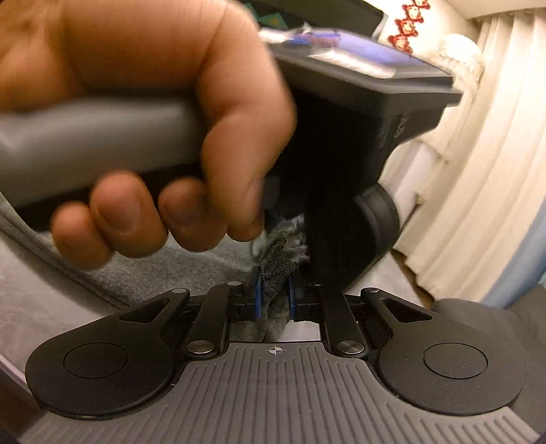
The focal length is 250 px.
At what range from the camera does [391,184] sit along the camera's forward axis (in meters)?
1.72

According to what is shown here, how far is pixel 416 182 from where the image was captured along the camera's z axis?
5.384ft

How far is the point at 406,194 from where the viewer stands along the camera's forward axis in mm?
1680

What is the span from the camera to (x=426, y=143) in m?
1.50

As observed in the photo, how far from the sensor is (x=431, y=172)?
5.264 feet
